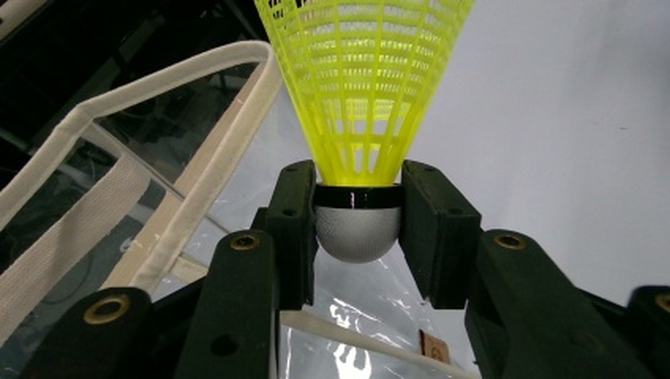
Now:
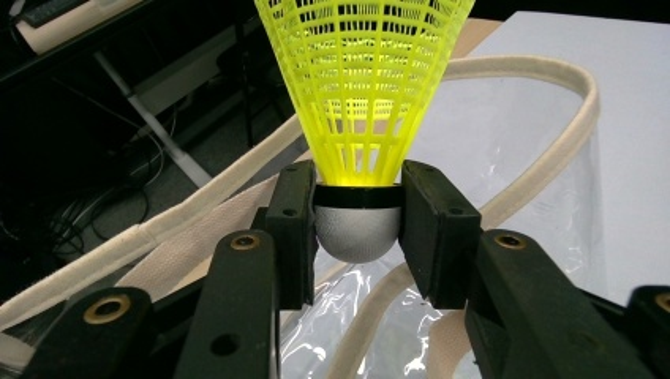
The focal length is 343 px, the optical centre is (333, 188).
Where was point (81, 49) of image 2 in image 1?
out of view
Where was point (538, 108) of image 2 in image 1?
hidden
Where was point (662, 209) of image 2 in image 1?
[483, 128]
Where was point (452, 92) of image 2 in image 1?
hidden
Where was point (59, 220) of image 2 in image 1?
out of view
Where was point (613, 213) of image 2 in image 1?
[447, 144]
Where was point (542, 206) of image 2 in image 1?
hidden
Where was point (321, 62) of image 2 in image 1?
moved
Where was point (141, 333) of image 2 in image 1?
on the gripper
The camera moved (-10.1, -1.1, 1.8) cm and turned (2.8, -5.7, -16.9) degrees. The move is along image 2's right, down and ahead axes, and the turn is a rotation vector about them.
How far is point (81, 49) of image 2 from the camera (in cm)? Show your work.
Match in image 1: out of view, so can't triangulate
Depth ≈ 75.6 cm
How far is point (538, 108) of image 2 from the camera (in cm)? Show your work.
Match in image 1: hidden, so can't triangulate
Depth ≈ 40.8 cm
